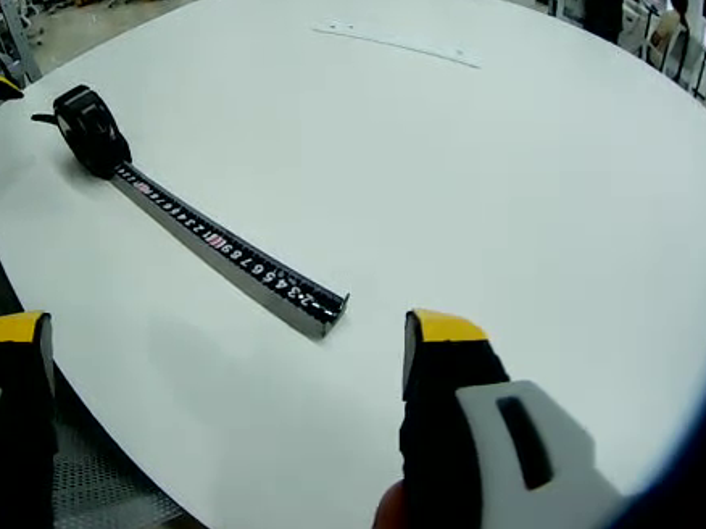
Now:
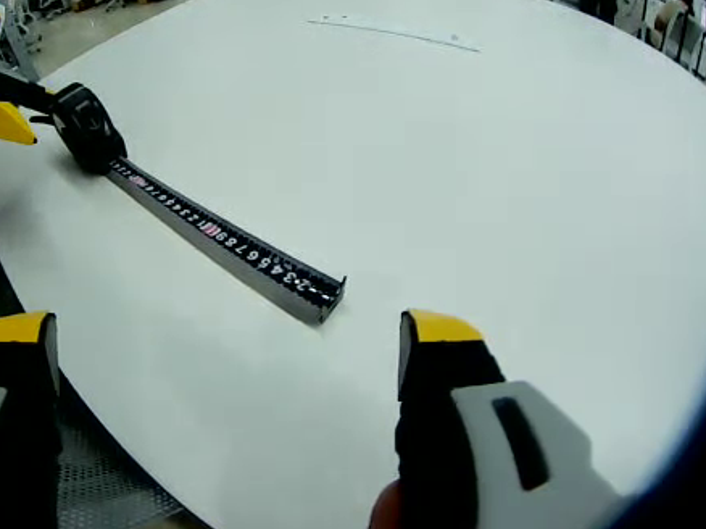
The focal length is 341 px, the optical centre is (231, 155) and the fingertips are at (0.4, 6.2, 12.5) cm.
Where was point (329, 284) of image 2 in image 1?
[332, 300]
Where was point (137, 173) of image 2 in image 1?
[142, 179]
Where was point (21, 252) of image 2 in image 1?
[22, 252]
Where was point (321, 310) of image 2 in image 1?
[324, 325]
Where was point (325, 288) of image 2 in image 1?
[328, 304]
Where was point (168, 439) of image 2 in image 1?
[168, 443]
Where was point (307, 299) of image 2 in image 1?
[310, 314]
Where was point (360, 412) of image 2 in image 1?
[359, 422]
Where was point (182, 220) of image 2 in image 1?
[188, 230]
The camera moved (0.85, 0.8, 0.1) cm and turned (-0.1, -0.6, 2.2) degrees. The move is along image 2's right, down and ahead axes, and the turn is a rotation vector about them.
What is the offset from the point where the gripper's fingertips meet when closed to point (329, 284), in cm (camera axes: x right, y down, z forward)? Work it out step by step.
Same point in image 1: (332, 300)
Lens distortion: too large to triangulate
Estimated depth ~ 18.5 cm
Right of the camera ~ 5.8 cm
Down from the camera ~ 7.6 cm
From the fingertips = (right, down, depth) - fingertips = (5.8, 7.6, 18.5) - (0.4, 6.2, 12.5) = (5.4, 1.4, 6.0) cm
Would closing now pinch that exact spot? no
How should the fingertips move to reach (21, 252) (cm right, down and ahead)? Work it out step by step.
Same point in image 1: (22, 252)
Lens distortion: too large to triangulate
Estimated depth ~ 26.9 cm
Right of the camera ~ -19.8 cm
Down from the camera ~ 9.1 cm
From the fingertips = (right, down, depth) - fingertips = (-19.8, 9.1, 26.9) - (0.4, 6.2, 12.5) = (-20.2, 2.9, 14.4) cm
Would closing now pinch that exact spot? no
